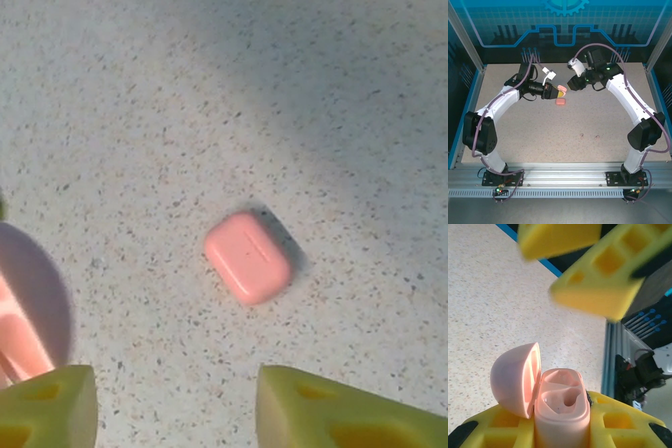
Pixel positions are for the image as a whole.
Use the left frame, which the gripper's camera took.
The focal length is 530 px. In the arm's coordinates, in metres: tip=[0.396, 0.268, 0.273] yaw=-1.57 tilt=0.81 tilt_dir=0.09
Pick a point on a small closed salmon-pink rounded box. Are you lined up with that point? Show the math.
Small closed salmon-pink rounded box: pixel (248, 256)
Where the gripper would land if it went straight down: (213, 386)
Gap right in the image: about 0.026 m
Gap up in the image: about 0.079 m
Image right, in the arm's axes = (cos(yaw), sin(yaw)) = (cos(-1.57), sin(-1.57)) = (0.001, -1.000)
Image up, in the arm's axes = (-sin(yaw), cos(yaw)) = (1.000, 0.001)
Move = gap right * image right + gap up * image up = 0.026 * (0.001, -1.000) + 0.079 * (1.000, 0.001) = (0.079, -0.026) m
Goal = tip + move = (0.396, 0.268) + (0.079, -0.026) = (0.475, 0.242) m
Distance to move = sqrt(0.079^2 + (-0.026)^2) = 0.083 m
Lined up (within 0.02 m)? 0.083 >= 0.02, so no
